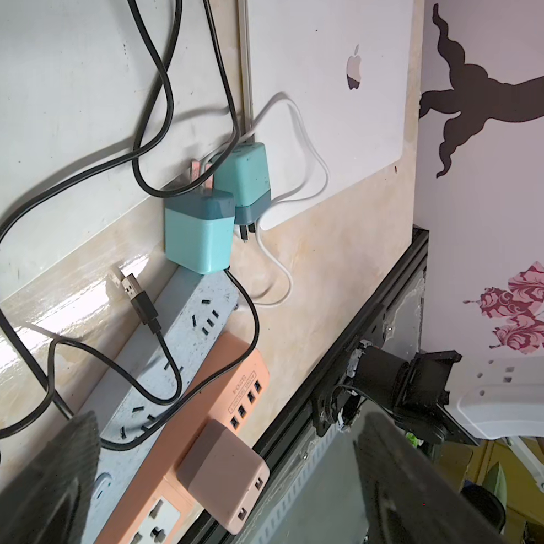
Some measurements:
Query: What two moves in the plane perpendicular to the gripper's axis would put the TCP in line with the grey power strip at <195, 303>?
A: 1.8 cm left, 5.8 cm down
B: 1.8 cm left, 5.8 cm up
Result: A: 1.8 cm left, 5.8 cm down
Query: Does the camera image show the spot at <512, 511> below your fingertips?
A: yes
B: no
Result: A: yes
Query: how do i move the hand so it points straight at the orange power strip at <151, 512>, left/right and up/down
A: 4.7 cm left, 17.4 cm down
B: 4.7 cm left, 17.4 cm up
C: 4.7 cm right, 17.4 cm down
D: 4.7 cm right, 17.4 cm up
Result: A: 4.7 cm left, 17.4 cm down
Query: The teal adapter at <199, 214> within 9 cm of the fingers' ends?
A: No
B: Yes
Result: A: No
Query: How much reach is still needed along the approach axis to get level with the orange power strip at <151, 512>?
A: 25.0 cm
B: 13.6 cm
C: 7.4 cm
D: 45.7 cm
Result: C: 7.4 cm
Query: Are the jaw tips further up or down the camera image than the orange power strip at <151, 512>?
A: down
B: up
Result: B: up
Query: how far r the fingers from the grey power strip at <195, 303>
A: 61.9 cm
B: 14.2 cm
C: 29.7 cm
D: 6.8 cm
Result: B: 14.2 cm
